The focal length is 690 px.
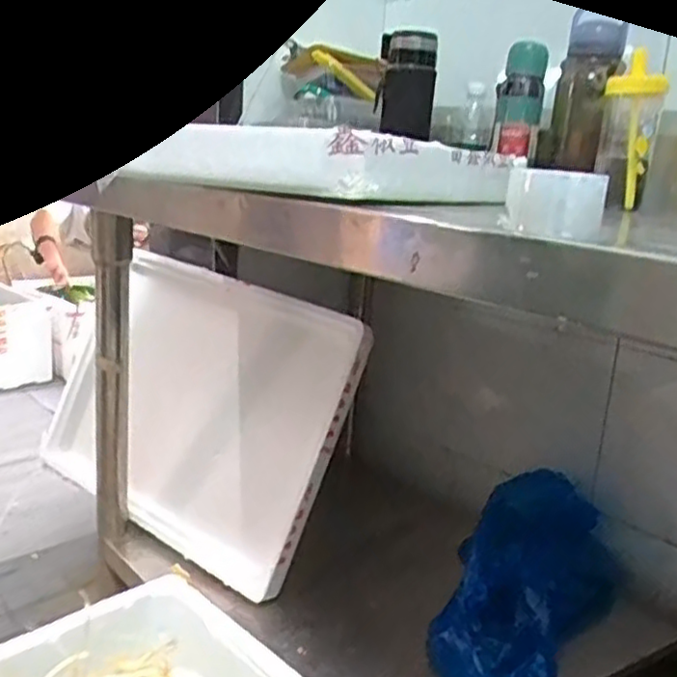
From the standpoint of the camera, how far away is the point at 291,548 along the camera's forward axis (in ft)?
3.311

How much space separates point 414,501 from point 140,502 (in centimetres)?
58.9

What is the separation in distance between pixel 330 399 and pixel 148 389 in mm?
374

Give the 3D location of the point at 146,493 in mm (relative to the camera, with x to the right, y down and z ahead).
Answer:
(-322, 259, 1152)

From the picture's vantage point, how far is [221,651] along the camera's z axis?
0.757 meters

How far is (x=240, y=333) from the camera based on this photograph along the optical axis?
44.77 inches

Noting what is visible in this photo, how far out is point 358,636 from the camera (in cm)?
99.5

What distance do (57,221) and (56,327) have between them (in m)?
0.377

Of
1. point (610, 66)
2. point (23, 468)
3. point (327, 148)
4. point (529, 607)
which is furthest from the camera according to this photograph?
point (23, 468)

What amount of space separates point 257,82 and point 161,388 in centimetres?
55.0

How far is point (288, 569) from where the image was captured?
101.7 centimetres

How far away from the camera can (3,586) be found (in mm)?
1266

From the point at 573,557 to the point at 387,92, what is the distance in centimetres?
78.0

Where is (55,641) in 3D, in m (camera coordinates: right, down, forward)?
(-0.316, 0.339, 0.769)

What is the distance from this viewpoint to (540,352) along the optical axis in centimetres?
114.7

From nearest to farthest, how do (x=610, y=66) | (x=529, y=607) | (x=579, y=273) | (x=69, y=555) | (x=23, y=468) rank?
(x=579, y=273) → (x=610, y=66) → (x=529, y=607) → (x=69, y=555) → (x=23, y=468)

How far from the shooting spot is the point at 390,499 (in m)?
1.495

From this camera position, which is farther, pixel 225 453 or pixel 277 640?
pixel 225 453

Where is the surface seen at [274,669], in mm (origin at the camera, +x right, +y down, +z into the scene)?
(-67, 347, 722)

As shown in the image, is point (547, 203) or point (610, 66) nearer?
point (547, 203)

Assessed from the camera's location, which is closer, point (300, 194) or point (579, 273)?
point (579, 273)

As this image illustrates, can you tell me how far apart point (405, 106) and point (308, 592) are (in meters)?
0.742

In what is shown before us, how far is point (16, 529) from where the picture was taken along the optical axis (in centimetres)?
157.1
